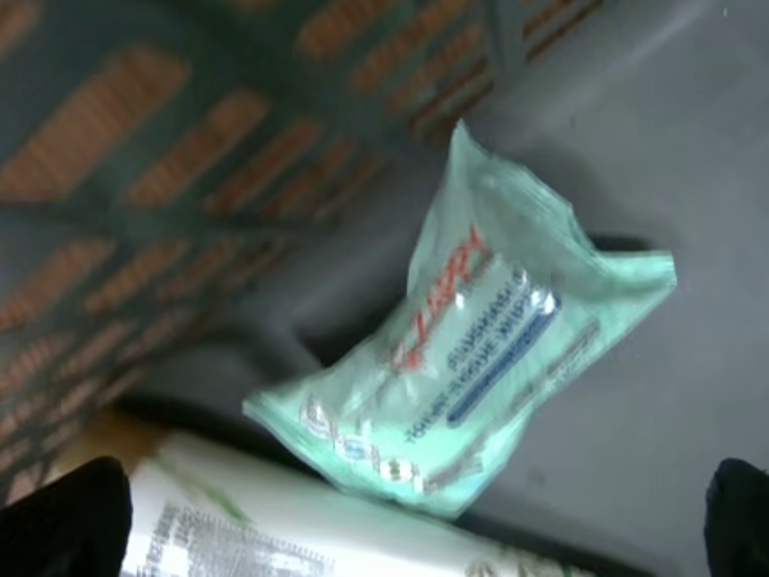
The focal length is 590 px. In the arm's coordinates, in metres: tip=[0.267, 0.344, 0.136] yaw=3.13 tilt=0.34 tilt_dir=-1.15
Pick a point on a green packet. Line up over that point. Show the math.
Green packet: at (404, 421)
Going straight down, the gripper lands at: (443, 366)
Offset right in the picture ≈ -0.012 m
Offset up in the picture ≈ -0.018 m
Picture right, in the arm's axes = (cos(yaw), sin(yaw)) = (cos(3.13), sin(3.13)) = (-1.000, 0.012)
Picture up, in the arm's axes = (-sin(yaw), cos(yaw)) = (-0.012, -1.000)
Move = offset right × picture right + offset up × picture up = -0.012 × (-1.000, 0.012) + (-0.018) × (-0.012, -1.000) = (0.012, 0.018) m
Target = tip + move = (0.267, 0.344) + (0.012, 0.018) = (0.279, 0.362) m
Distance to move = √(0.012² + 0.018²) = 0.022 m
Already lined up (within 0.02 m)? 0.022 ≥ 0.02, so no
